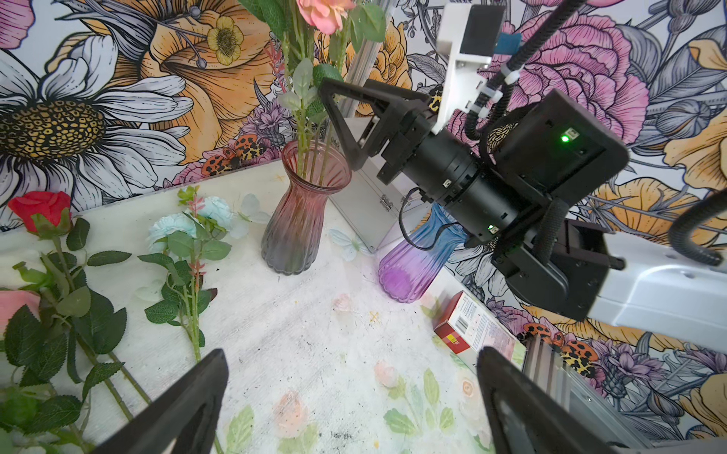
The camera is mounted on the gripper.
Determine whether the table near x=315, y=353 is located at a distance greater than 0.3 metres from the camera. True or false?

True

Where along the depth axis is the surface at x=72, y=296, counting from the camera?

Approx. 0.325 metres

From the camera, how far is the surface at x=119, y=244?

Approx. 0.398 metres

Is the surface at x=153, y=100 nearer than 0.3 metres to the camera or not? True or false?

False

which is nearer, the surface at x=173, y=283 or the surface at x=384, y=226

The surface at x=173, y=283

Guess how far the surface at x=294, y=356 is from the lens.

Approx. 0.393 metres

